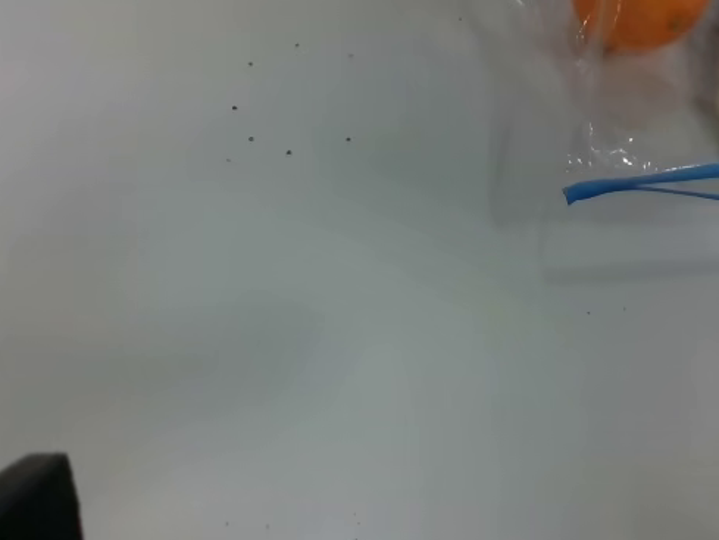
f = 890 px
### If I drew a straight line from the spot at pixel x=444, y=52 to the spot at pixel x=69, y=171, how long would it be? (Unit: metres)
0.165 m

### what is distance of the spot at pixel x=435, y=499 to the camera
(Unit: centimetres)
30.7 cm

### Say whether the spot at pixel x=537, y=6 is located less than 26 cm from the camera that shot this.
no

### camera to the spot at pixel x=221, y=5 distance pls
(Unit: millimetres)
406 mm

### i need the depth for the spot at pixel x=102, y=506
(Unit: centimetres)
30.8 cm

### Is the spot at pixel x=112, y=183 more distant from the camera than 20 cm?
yes

